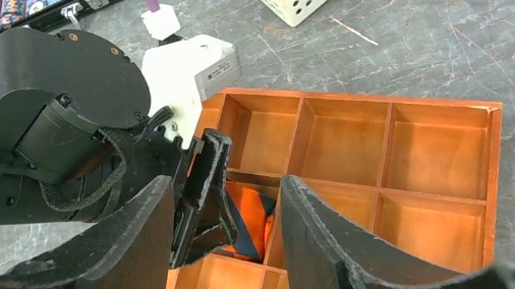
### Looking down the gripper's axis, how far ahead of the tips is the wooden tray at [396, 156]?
16.9 centimeters

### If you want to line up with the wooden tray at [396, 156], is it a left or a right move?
right

